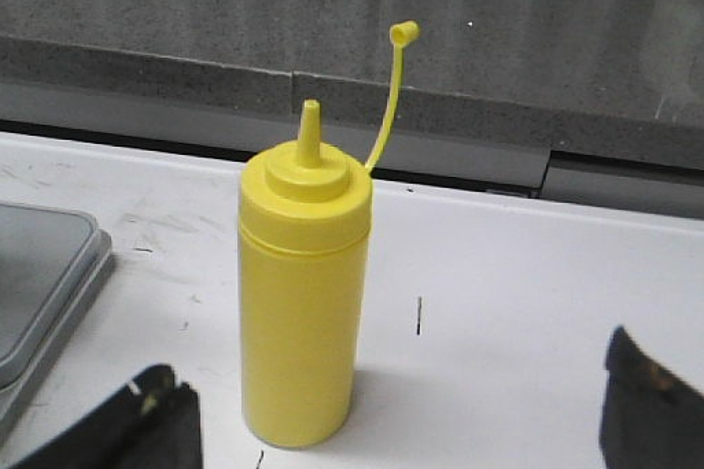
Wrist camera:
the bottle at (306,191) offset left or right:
4 cm to the left
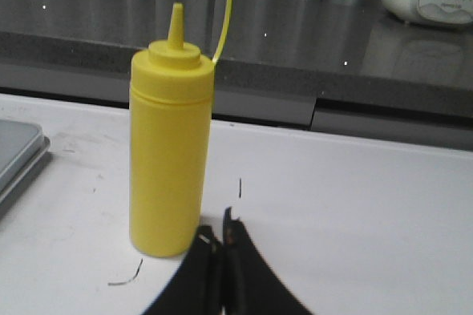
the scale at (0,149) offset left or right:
22 cm to the left
